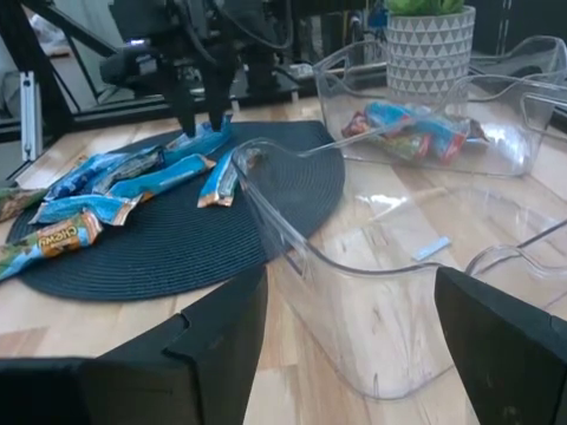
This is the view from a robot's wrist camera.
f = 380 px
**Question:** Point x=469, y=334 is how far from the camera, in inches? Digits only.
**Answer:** 3.3

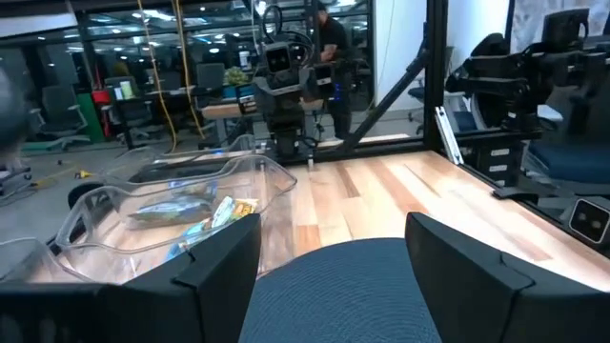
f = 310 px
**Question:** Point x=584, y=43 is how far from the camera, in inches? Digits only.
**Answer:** 25.3

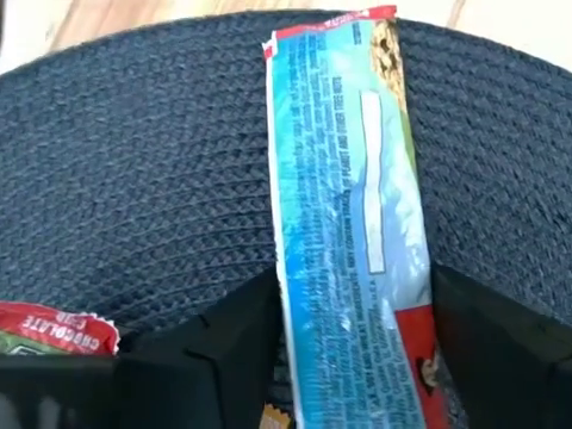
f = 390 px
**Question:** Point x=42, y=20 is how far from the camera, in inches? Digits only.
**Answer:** 5.4

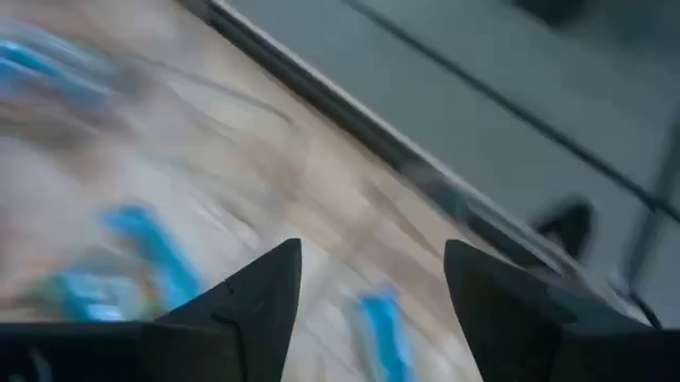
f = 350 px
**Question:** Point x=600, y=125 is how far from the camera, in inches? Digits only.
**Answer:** 70.2

